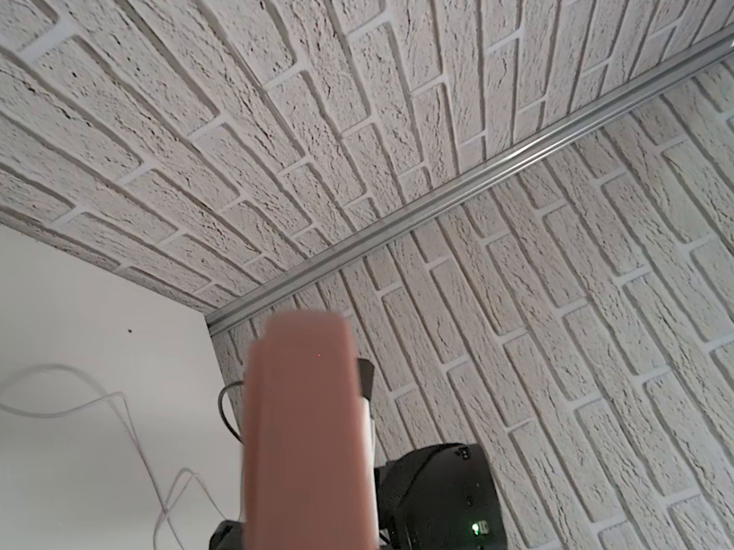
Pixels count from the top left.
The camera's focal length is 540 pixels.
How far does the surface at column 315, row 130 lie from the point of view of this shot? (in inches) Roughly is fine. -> It's roughly 24 in from the lens.
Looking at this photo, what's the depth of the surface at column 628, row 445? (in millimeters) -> It's roughly 774 mm from the lens.
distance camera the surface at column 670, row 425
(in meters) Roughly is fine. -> 0.77 m or so.
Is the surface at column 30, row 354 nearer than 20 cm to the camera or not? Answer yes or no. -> No.
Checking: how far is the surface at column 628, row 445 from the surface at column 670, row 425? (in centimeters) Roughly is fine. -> Best guess: 6 cm.
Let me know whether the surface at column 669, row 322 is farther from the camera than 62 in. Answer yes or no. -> No.
